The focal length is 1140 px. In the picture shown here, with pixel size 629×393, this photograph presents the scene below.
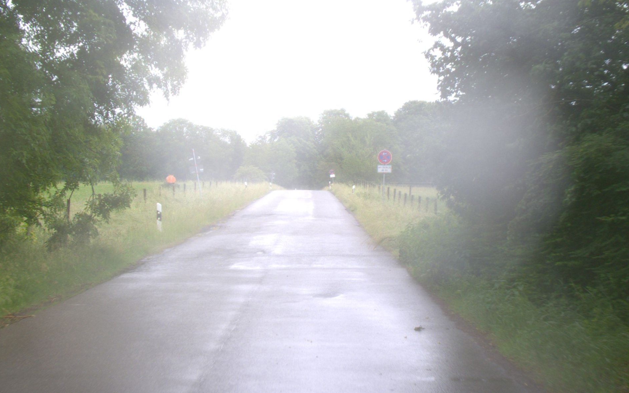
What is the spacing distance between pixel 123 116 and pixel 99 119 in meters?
0.47

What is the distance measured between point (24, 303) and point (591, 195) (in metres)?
6.88

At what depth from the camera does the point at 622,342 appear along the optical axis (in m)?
9.79

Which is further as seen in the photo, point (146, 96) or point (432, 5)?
point (146, 96)

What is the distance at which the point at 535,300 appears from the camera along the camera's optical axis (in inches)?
451

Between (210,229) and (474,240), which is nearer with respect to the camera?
(474,240)

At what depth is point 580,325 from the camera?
1067 cm

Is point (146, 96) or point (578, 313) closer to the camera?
point (578, 313)

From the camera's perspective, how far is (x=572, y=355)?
9412mm

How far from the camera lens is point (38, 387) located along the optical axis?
8478 millimetres

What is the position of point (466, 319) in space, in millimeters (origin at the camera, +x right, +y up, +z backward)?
(1707, -1374, -12791)

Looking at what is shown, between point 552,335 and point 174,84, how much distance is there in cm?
1345

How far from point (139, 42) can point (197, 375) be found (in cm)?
1078

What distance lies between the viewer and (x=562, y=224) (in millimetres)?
12764

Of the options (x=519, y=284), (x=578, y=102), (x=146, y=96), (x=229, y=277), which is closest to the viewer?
(x=519, y=284)

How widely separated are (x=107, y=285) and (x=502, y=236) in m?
6.20

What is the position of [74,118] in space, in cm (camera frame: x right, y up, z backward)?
(-382, 123, -1808)

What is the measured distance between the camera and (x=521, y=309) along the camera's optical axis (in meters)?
10.9

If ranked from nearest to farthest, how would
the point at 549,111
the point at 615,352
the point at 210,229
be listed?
the point at 615,352
the point at 549,111
the point at 210,229

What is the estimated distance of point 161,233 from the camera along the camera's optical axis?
93.8 ft

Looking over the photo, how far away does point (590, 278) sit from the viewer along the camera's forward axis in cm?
1176

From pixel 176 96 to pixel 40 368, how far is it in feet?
42.5

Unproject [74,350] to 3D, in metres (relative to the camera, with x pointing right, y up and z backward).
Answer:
(-2.17, -1.38, -10.28)
